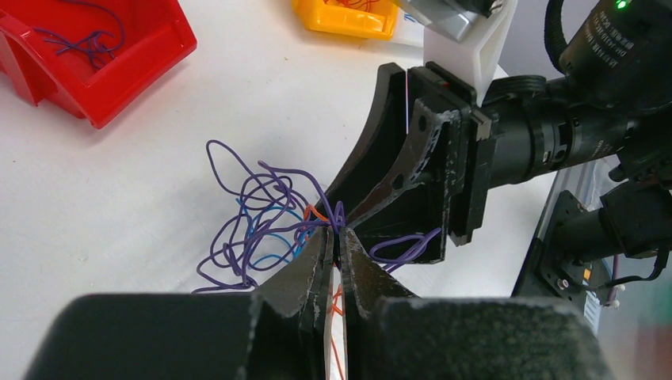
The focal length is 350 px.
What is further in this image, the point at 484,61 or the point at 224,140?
the point at 224,140

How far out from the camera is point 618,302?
47.0cm

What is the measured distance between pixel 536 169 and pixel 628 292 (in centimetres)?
46.1

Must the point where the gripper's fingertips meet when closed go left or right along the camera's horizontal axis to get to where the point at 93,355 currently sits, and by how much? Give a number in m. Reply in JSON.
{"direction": "left", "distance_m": 0.021}

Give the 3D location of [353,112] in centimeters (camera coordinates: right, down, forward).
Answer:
(1.5, -9.6, 40.2)

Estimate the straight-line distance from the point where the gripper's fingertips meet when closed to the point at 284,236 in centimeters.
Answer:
15.6

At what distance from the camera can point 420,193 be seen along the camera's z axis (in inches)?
7.64

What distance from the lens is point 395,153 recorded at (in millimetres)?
211

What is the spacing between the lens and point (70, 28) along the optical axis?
0.283 metres

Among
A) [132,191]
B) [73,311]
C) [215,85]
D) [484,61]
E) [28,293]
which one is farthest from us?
[215,85]

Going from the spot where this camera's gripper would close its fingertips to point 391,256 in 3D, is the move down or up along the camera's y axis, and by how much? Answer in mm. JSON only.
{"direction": "down", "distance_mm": 20}

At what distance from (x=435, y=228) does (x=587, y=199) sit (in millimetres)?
521

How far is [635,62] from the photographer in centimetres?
15.3

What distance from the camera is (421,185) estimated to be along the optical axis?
0.623ft

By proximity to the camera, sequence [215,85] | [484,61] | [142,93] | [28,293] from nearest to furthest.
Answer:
[484,61] < [28,293] < [142,93] < [215,85]

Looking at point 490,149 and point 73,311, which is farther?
point 490,149

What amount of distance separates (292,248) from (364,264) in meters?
0.198

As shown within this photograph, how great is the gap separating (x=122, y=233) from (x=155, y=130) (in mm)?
92

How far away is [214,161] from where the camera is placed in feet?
0.972

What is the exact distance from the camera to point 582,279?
0.459 meters

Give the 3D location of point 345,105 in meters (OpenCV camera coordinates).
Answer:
(0.006, -0.103, 0.401)

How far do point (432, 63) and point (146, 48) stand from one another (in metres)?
0.217

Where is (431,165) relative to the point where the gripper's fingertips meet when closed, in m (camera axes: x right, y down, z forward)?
(0.048, -0.033, 0.027)

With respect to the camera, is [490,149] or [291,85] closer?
[490,149]

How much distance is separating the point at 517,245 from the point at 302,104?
1.047 ft

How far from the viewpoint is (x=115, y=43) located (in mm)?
293

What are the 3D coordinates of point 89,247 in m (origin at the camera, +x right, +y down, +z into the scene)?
(-0.169, 0.036, 0.229)
